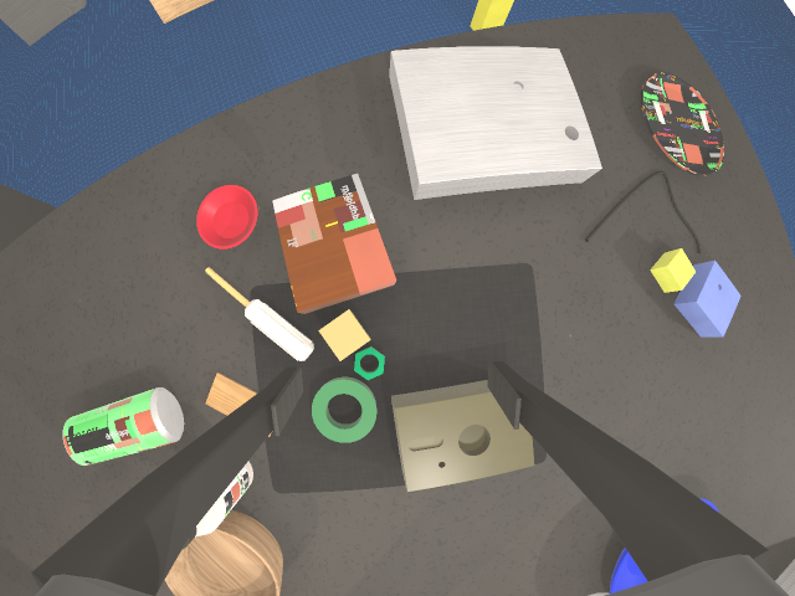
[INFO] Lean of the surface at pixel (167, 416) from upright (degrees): 0 degrees
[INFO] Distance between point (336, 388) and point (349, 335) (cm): 5 cm
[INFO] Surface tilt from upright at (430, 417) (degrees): 90 degrees
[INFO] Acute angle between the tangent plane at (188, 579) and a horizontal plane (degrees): 83 degrees
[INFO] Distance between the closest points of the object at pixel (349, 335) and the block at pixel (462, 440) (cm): 5 cm
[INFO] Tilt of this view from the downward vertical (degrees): 6 degrees
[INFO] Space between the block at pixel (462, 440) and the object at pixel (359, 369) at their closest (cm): 2 cm
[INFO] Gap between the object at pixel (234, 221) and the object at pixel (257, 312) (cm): 2 cm
